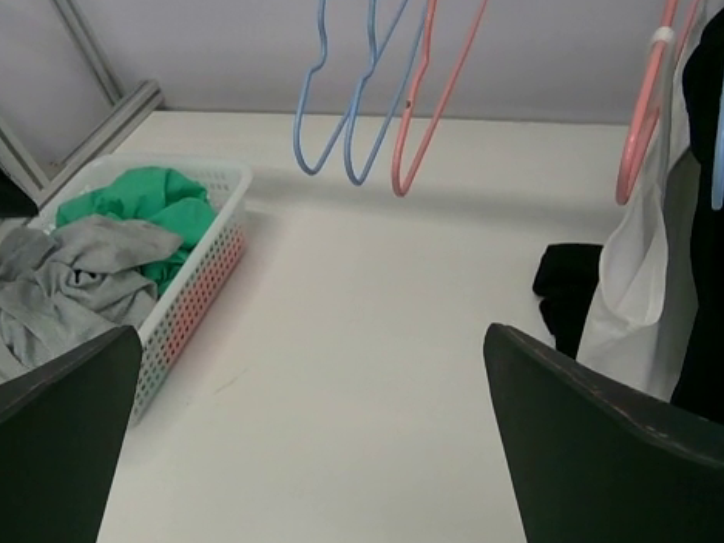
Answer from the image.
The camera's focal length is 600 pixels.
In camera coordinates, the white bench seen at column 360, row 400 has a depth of 571 mm.
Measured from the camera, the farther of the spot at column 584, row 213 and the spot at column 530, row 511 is the spot at column 584, row 213.
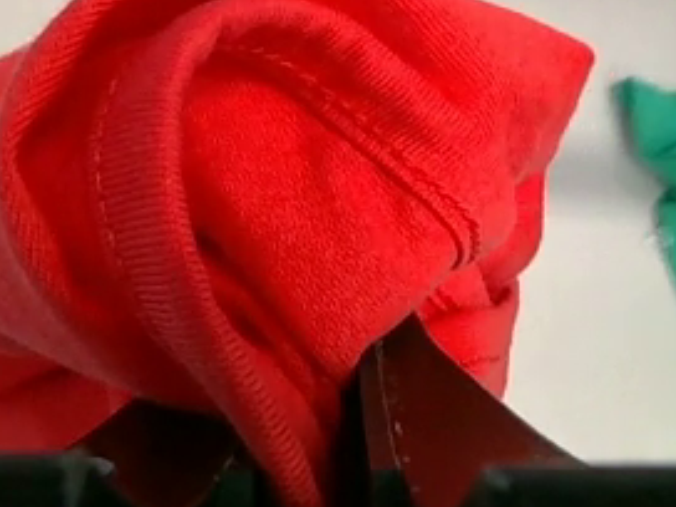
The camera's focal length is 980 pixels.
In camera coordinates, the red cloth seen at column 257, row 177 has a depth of 103 mm.
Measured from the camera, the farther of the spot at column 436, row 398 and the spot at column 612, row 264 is the spot at column 612, row 264.
